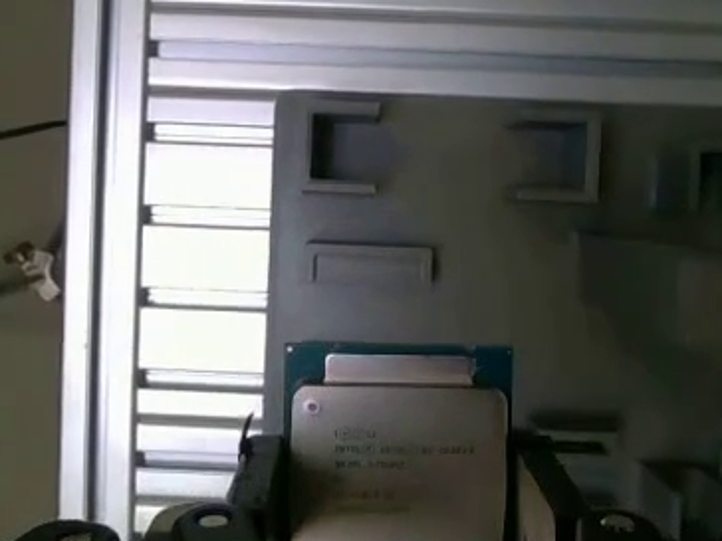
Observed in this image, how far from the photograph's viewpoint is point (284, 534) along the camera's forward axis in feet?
0.51

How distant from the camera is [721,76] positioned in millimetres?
370

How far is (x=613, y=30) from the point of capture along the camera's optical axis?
1.204 feet

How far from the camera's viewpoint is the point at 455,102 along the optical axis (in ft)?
1.19

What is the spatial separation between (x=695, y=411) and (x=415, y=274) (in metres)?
0.15

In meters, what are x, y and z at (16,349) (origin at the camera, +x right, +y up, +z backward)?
(-0.528, -0.122, -1.190)

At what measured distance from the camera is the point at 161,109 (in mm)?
366

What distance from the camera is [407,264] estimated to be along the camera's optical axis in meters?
0.36

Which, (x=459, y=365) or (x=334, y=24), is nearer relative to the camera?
(x=459, y=365)

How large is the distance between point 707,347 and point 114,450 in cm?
27.3

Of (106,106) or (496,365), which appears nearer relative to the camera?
(496,365)

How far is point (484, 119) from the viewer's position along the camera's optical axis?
364mm

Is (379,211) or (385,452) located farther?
(379,211)

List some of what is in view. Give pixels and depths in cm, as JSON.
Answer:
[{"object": "cpu", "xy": [397, 464], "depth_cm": 15.8}]

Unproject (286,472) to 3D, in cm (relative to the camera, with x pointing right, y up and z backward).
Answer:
(-1.5, -4.0, -15.7)

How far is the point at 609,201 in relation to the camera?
1.209 feet

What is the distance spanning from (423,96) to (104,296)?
0.591ft

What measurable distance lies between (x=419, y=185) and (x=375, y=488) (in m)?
0.23
